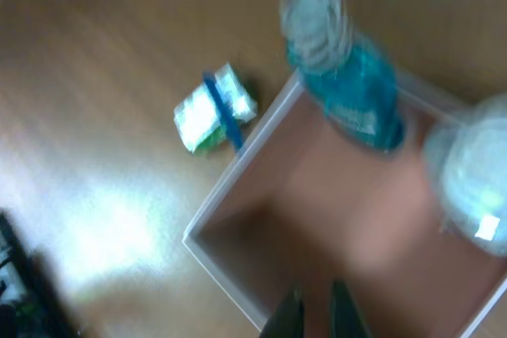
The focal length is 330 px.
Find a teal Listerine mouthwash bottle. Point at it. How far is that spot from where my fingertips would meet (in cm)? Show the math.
Where the fingertips would meet: at (302, 300), depth: about 9.5 cm
Teal Listerine mouthwash bottle: at (339, 61), depth: about 17.6 cm
Forward = object depth - fingertip depth = 17.6 - 9.5 = 8.1 cm
Right of the fingertips: about 1.9 cm
Down from the fingertips: about -9.9 cm
Straight-line distance = sqrt(forward^2 + right^2 + down^2) = sqrt(8.1^2 + 1.9^2 + (-9.9)^2) = 12.9 cm
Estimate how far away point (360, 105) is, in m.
0.198
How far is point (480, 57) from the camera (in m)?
0.298
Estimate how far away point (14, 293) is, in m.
0.417
